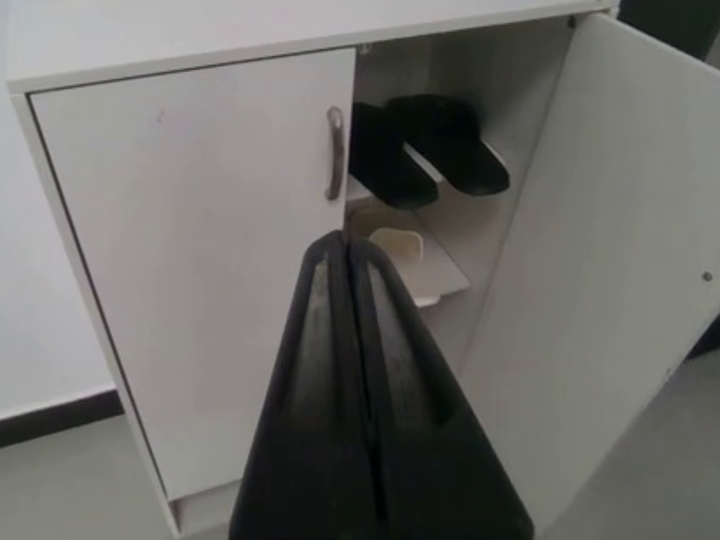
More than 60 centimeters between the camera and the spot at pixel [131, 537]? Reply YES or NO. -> YES.
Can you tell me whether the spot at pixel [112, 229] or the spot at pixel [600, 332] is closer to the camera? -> The spot at pixel [112, 229].
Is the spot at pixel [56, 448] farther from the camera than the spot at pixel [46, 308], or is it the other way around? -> The spot at pixel [56, 448].
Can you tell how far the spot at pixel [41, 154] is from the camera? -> 39.8 centimeters.
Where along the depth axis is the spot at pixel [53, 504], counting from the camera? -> 96.7 centimeters.
